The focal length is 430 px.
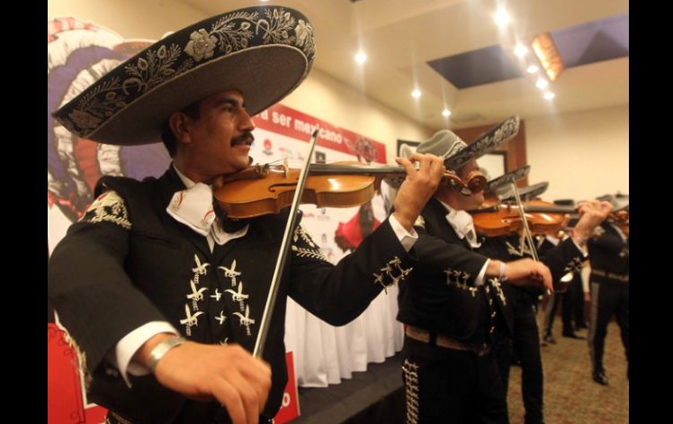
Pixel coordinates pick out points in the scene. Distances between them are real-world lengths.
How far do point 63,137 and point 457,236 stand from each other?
204 centimetres

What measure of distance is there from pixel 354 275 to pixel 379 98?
501cm

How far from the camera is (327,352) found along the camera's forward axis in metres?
3.66

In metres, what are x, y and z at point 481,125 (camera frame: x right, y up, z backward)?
(2.60, 1.55, -7.74)

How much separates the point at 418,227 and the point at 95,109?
1339 millimetres

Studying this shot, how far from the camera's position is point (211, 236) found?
1.16m

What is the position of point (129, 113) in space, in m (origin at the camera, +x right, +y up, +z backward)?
(-0.57, 0.27, -1.19)

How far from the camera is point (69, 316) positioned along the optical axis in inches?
30.0

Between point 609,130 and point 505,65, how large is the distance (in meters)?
2.93

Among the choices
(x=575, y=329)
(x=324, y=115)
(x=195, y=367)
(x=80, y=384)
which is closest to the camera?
(x=195, y=367)

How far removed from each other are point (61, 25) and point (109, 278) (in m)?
2.06

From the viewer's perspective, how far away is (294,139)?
3633mm

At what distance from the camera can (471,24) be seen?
13.0 ft

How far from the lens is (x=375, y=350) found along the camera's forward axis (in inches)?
170

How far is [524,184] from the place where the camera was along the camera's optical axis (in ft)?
25.3

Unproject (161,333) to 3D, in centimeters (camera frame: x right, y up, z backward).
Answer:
(-29, -20, -71)

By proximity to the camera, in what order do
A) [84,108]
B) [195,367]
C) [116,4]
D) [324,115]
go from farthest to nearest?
[324,115]
[116,4]
[84,108]
[195,367]

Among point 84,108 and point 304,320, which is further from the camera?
point 304,320

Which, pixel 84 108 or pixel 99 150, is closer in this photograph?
pixel 84 108

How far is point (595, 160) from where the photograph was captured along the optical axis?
24.6 ft

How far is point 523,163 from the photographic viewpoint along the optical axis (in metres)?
7.94

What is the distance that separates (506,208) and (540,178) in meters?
5.87

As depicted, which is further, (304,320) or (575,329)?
(575,329)
